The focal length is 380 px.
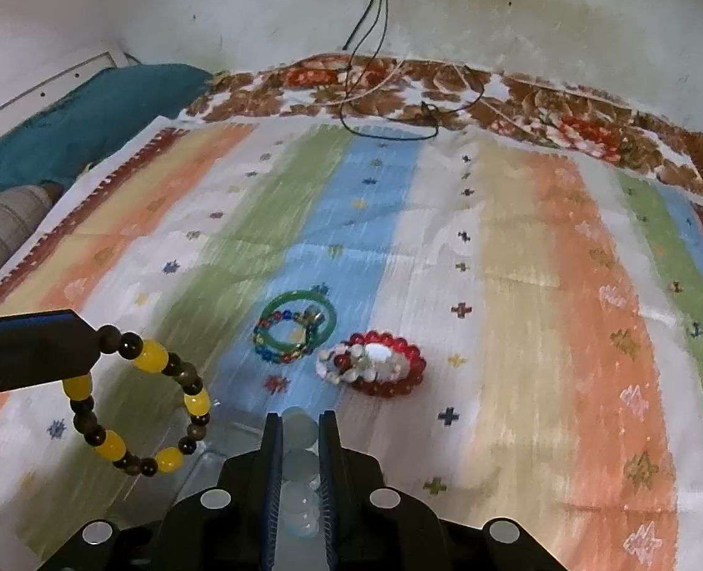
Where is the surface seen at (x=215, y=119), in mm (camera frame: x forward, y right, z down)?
(818, -309, -406)

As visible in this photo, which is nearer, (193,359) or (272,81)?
(193,359)

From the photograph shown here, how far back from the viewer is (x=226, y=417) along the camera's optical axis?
0.928ft

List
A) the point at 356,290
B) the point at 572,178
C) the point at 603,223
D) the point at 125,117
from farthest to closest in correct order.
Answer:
the point at 125,117
the point at 572,178
the point at 603,223
the point at 356,290

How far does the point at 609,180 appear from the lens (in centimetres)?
58.2

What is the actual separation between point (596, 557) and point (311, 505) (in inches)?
9.40

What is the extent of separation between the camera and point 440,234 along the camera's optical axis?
444mm

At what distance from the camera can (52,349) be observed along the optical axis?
0.09 metres

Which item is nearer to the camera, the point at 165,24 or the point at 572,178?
the point at 572,178

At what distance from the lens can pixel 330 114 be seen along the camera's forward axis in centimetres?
77.2

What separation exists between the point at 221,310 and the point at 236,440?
146 mm

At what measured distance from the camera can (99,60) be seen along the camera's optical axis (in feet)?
2.96

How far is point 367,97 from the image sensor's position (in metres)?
0.82

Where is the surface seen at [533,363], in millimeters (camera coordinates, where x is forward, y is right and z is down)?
(313, 165, 64)

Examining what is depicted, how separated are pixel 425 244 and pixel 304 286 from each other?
14.5 centimetres

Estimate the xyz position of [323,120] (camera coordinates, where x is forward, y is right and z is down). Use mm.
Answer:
(752, -50, -348)

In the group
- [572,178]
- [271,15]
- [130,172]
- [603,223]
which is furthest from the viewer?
[271,15]

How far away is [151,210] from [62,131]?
0.42 m

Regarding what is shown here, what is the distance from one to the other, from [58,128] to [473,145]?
876 millimetres

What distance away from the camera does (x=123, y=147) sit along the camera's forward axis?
72.7 centimetres

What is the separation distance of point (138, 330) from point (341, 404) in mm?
226

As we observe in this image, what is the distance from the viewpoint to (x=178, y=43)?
956 millimetres

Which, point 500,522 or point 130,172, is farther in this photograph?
point 130,172
